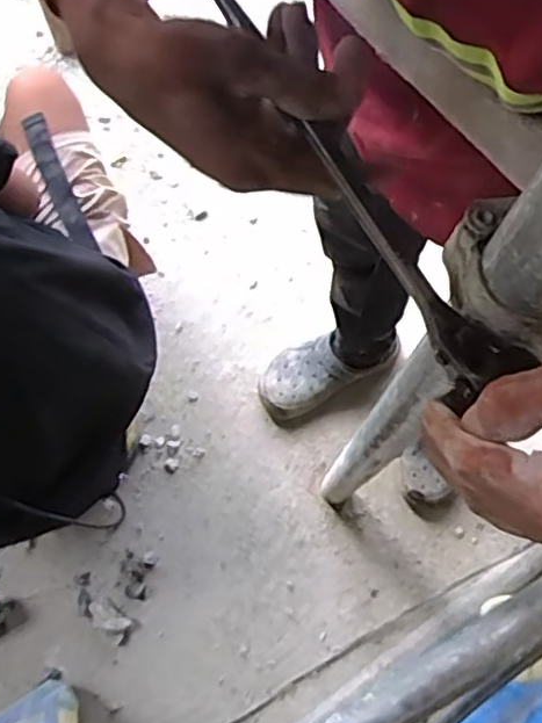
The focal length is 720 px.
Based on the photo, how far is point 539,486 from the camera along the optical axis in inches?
10.03

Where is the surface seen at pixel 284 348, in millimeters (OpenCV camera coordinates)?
(26, -24, 1309)

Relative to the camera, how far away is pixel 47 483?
84.8 cm

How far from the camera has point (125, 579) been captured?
1.19m

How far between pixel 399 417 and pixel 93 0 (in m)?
0.36

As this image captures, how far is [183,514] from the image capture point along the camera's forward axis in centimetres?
122.7

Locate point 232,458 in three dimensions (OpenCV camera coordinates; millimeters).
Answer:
(-66, 167, 1254)

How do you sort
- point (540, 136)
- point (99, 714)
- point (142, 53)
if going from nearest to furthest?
point (142, 53), point (540, 136), point (99, 714)

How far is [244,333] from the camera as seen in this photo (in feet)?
4.34

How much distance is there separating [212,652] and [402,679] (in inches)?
21.48

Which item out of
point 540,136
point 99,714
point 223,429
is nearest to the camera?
point 540,136

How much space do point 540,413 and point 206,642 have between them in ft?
3.37

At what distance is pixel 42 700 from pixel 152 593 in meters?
0.21

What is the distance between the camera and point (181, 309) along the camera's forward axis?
1315 mm

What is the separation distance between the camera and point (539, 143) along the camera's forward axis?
0.35 meters

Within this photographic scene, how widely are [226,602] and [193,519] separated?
0.14 meters

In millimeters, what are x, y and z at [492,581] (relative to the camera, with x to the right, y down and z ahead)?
(351, 347, 1158)

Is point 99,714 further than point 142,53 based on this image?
Yes

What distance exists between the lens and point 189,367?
129.8cm

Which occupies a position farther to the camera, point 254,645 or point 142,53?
point 254,645

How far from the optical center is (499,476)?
26.8cm

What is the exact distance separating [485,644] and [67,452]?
499 millimetres
